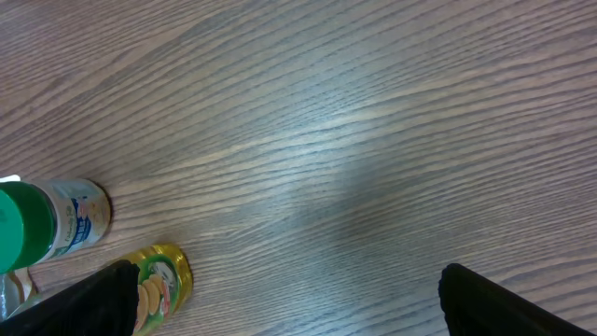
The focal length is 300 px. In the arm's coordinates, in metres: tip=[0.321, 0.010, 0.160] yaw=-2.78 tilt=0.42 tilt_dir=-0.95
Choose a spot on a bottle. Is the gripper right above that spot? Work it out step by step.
Bottle: pixel (159, 286)
Where the gripper would land: (318, 203)
Gap right in the picture ≈ -0.122 m
Gap up in the picture ≈ -0.063 m
Picture right, in the arm's axes = (cos(yaw), sin(yaw)) = (cos(-2.78), sin(-2.78)) = (-0.935, -0.354)
Picture up, in the arm's axes = (-sin(yaw), cos(yaw)) = (0.354, -0.935)
Move = gap right × picture right + gap up × picture up = -0.122 × (-0.935, -0.354) + (-0.063) × (0.354, -0.935) = (0.092, 0.102) m
Goal = tip + move = (0.321, 0.010) + (0.092, 0.102) = (0.413, 0.112) m
Distance to move = √(0.092² + 0.102²) = 0.137 m
Lined up (within 0.02 m)? 0.137 ≥ 0.02, so no
